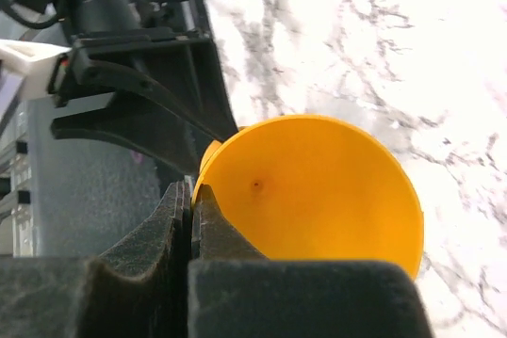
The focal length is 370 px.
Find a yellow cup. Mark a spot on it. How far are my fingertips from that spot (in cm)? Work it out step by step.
Where the fingertips would meet: pixel (193, 192), depth ≈ 14.9 cm
Yellow cup: pixel (311, 188), depth ≈ 17.1 cm
Ahead = object depth − fingertip depth = 17.1 − 14.9 = 2.2 cm
Right of the fingertips ≈ 5.3 cm
Down from the fingertips ≈ 0.1 cm
Total distance = √(ahead² + right² + down²) = √(2.2² + 5.3² + 0.1²) = 5.7 cm
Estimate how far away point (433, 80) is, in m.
0.35
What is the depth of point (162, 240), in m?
0.09
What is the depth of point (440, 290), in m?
0.32
